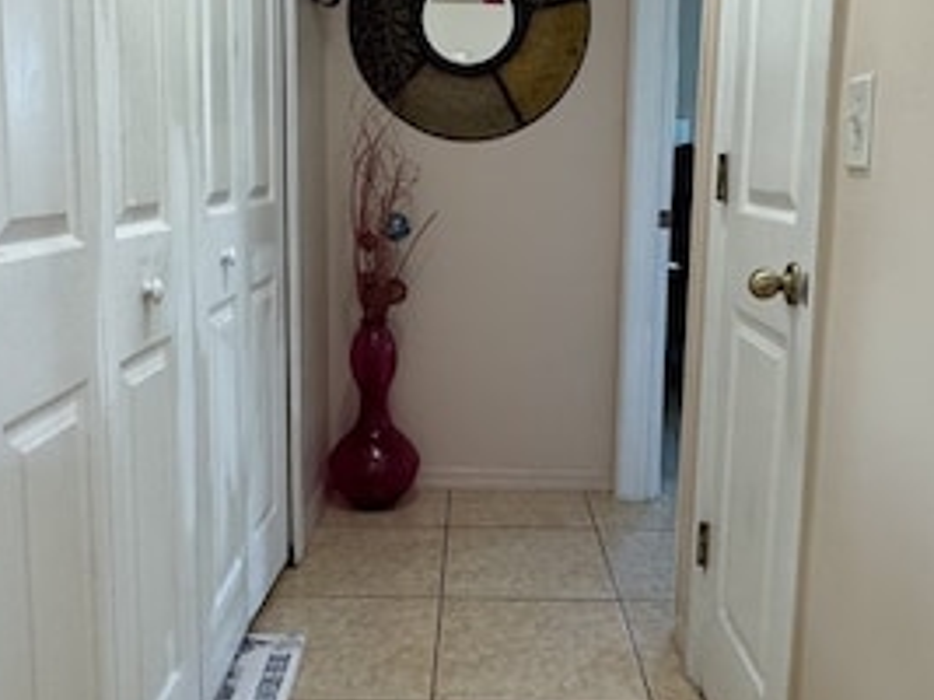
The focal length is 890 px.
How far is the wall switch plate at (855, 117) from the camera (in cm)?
116.0
